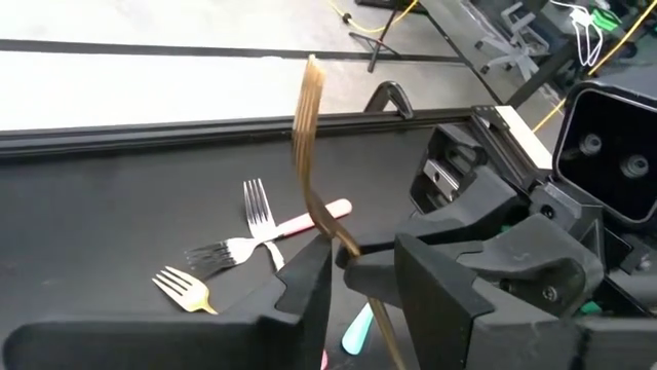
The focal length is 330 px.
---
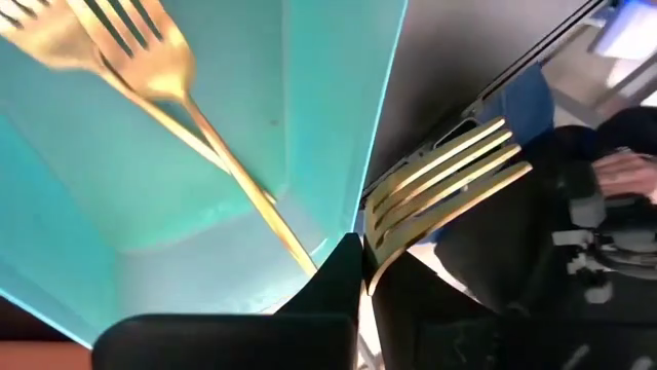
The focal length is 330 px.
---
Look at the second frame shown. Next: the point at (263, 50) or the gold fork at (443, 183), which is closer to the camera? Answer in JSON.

{"estimate": "gold fork at (443, 183)"}

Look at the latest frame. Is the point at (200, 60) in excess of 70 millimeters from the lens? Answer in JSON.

{"estimate": true}

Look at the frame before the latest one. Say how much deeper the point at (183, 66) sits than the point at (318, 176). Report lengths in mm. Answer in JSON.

{"estimate_mm": 1166}

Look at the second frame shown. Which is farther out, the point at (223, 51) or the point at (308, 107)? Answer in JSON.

{"estimate": "point at (308, 107)"}

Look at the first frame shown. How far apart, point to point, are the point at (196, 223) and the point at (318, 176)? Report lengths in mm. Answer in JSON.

{"estimate_mm": 157}

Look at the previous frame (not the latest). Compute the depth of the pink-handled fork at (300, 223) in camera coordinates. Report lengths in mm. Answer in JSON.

{"estimate_mm": 363}

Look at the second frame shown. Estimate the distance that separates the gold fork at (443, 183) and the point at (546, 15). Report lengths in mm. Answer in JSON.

{"estimate_mm": 254}

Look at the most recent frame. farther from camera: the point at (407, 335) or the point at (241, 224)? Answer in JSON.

{"estimate": "point at (241, 224)"}

